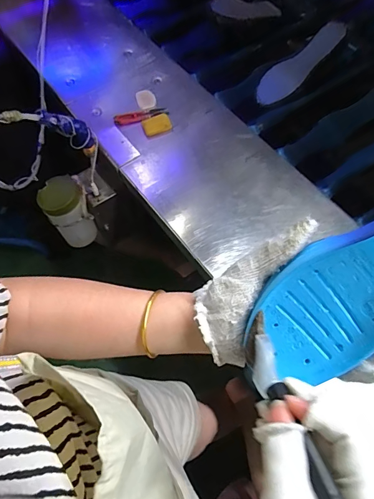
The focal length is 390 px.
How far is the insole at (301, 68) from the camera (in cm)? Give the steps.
Edge pixels: (256, 100), (346, 29)
Physical span across the view ≈ 23.5 cm
Span in the image = sqrt((346 - 256)^2 + (100 - 29)^2) = 115 px
Distance from the camera = focal length * physical span / span in the image = 390 * 23.5 / 115 = 79.7 cm
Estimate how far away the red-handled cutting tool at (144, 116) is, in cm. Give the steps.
Edge pixels: (113, 122), (167, 110)
Physical span across the view ≈ 10.3 cm
Span in the image = sqrt((167 - 113)^2 + (122 - 110)^2) = 55 px
Distance from the camera = focal length * physical span / span in the image = 390 * 10.3 / 55 = 73.0 cm
